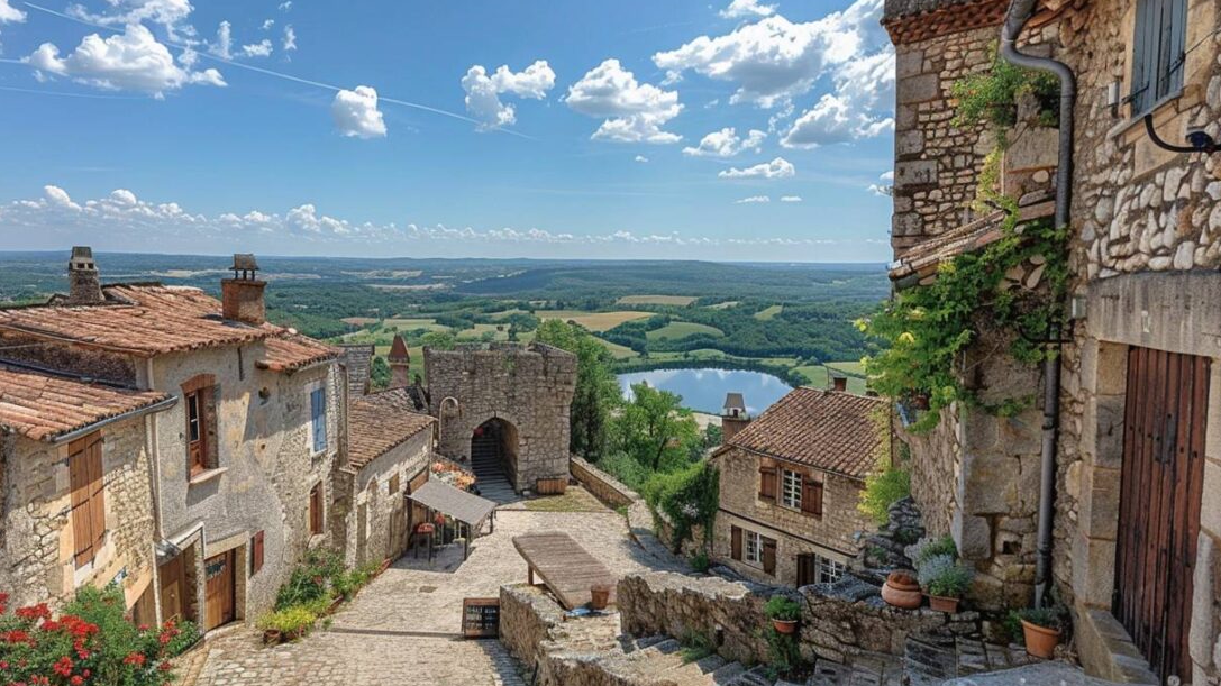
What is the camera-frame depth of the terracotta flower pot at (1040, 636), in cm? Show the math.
Edge pixels: (1039, 624), (1039, 659)
Actual span across the line of sight ~ 24.1 cm
Span in pixels = 659 - 624 = 35 px
Focal length ~ 720 px
Depth = focal length * actual span / span in pixels = 720 * 24.1 / 35 = 495.8 cm
